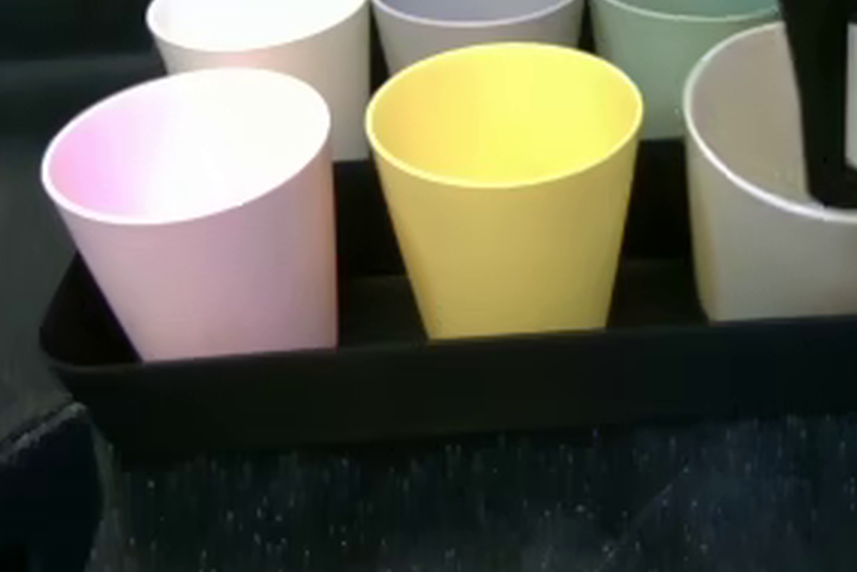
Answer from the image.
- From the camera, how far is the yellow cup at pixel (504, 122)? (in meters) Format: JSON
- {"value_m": 0.319}
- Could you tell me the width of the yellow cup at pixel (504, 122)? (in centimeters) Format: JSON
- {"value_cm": 6.9}
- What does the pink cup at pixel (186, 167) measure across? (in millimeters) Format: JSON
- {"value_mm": 70}
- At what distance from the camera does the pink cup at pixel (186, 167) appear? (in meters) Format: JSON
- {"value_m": 0.305}
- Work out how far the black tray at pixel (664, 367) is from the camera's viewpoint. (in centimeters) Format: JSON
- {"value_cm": 27.9}
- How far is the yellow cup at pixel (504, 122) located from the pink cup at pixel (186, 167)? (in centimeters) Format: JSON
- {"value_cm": 10.1}
